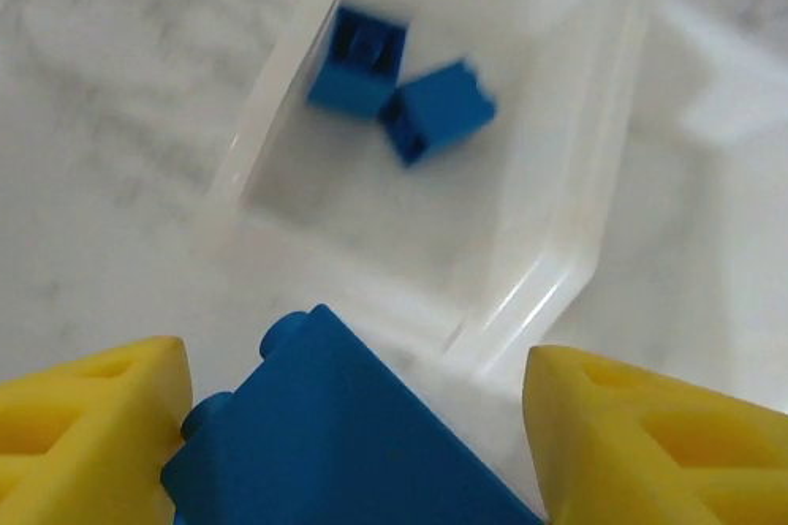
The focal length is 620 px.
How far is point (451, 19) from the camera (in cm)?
32.3
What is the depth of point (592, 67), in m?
0.244
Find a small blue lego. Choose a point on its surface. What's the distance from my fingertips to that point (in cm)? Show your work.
Where the fingertips would meet: at (358, 373), depth ≈ 9.5 cm
Small blue lego: at (356, 79), depth ≈ 26.3 cm
Ahead = object depth - fingertip depth = 26.3 - 9.5 = 16.8 cm
Right of the fingertips ≈ 0.1 cm
Down from the fingertips ≈ -7.2 cm
Distance = √(ahead² + right² + down²) = √(16.8² + 0.1² + (-7.2)²) = 18.3 cm
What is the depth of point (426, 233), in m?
0.286
